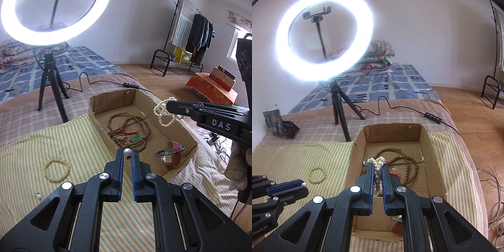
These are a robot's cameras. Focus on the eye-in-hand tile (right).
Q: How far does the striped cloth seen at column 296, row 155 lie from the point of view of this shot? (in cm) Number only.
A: 34.3
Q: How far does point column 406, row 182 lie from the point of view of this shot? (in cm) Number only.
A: 23.7
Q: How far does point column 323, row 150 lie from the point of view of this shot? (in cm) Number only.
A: 35.1
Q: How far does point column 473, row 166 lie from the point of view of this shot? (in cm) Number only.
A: 25.4
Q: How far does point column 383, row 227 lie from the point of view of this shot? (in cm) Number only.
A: 16.7
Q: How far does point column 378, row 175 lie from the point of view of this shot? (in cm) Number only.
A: 11.4
